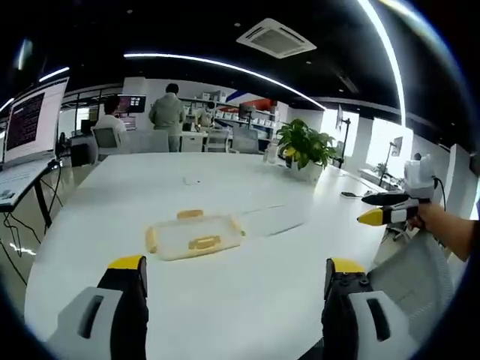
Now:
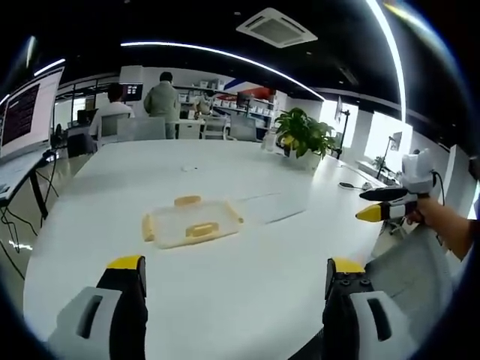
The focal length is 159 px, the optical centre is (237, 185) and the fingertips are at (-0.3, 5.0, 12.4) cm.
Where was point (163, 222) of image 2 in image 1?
[166, 235]
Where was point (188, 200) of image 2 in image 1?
[191, 214]
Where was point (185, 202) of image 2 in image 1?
[188, 215]
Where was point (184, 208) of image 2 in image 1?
[187, 221]
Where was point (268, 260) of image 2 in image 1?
[269, 272]
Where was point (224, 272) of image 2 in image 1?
[226, 284]
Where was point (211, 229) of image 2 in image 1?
[213, 242]
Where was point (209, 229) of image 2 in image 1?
[212, 242]
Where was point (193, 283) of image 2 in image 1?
[196, 293]
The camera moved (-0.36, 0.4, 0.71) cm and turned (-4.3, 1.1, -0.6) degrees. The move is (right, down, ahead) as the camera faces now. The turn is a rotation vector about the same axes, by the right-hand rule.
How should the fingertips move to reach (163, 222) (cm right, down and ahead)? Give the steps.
Same point in image 1: (166, 235)
Lens distortion: too large to triangulate
Depth ≈ 28.5 cm
Right of the camera ≈ -14.7 cm
Down from the camera ≈ 7.4 cm
Offset = (right, down, depth) - fingertips = (-14.7, 7.4, 28.5) - (-0.3, 5.0, 12.4) = (-14.4, 2.4, 16.1) cm
Between the fingers? no
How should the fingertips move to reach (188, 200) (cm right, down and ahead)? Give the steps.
Same point in image 1: (191, 214)
Lens distortion: small
Corrected for the turn = (191, 214) rotated by (4.3, -1.1, 0.6) degrees = (188, 201)
Parallax in y = 201 - 200 = 1 px, too small to triangulate
Depth ≈ 33.3 cm
Right of the camera ≈ -10.7 cm
Down from the camera ≈ 3.2 cm
Offset = (right, down, depth) - fingertips = (-10.7, 3.2, 33.3) - (-0.3, 5.0, 12.4) = (-10.4, -1.8, 20.9) cm
Between the fingers? no
